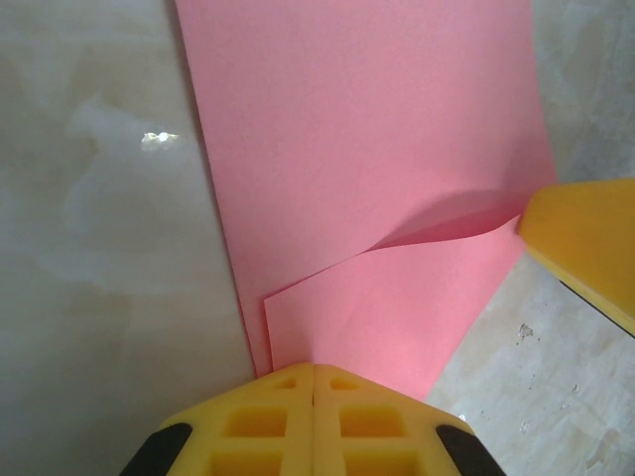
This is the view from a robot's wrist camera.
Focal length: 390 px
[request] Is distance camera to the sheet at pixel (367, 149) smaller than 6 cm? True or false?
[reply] False
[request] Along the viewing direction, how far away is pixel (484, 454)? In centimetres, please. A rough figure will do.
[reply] 6 cm
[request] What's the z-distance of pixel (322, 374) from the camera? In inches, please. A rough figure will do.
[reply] 3 in
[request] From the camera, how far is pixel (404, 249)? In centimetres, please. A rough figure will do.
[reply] 10 cm
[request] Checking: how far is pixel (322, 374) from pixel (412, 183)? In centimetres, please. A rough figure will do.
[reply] 5 cm
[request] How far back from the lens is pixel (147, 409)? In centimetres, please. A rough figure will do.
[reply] 7 cm
